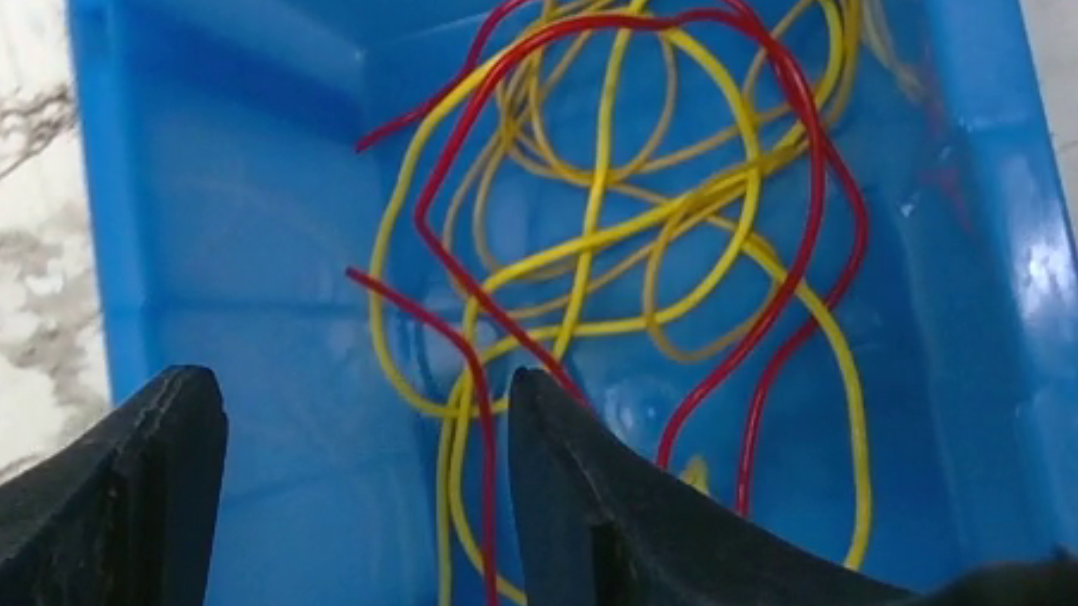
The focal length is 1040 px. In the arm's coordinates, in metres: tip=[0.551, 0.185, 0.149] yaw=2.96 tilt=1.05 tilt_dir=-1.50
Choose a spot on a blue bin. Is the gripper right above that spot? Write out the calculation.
Blue bin: at (1029, 304)
Where the gripper would land: (583, 391)
Offset right in the image ≈ 0.087 m
Offset up in the image ≈ 0.010 m
Image right, in the arm's axes = (cos(yaw), sin(yaw)) = (cos(2.96), sin(2.96)) = (-0.984, 0.181)
Image up, in the arm's axes = (-sin(yaw), cos(yaw)) = (-0.181, -0.984)
Move = offset right × image right + offset up × image up = 0.087 × (-0.984, 0.181) + 0.010 × (-0.181, -0.984) = (-0.087, 0.006) m
Goal = tip + move = (0.551, 0.185) + (-0.087, 0.006) = (0.464, 0.191) m
Distance to move = √((-0.087)² + 0.006²) = 0.087 m
Lined up (within 0.02 m)? 0.087 ≥ 0.02, so no
